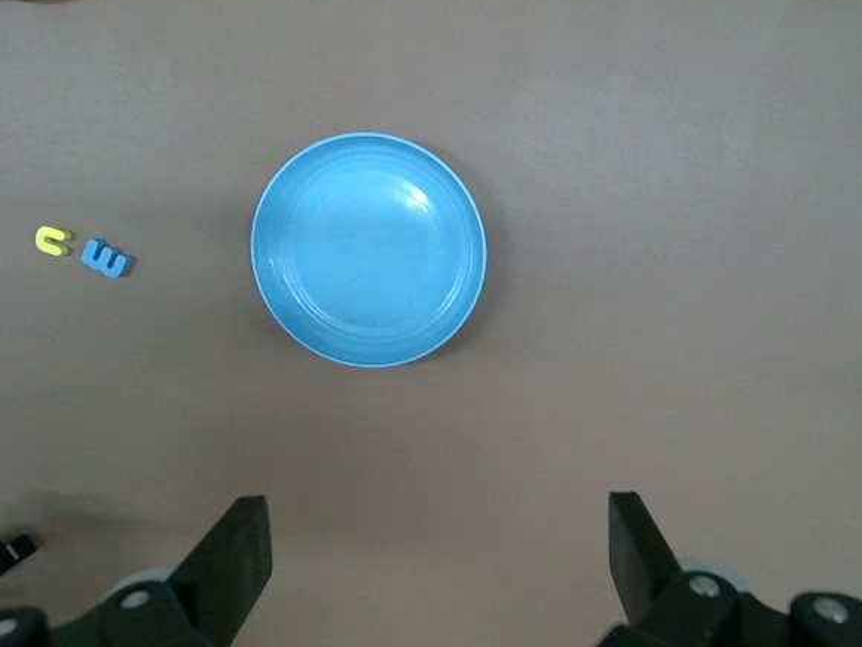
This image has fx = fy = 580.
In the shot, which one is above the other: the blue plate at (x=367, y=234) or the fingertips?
the blue plate at (x=367, y=234)
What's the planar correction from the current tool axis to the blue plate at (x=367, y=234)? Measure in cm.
left 8.2 cm; up 7.1 cm
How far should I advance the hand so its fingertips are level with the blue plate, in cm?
around 34.5 cm
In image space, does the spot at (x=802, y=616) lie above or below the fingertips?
below
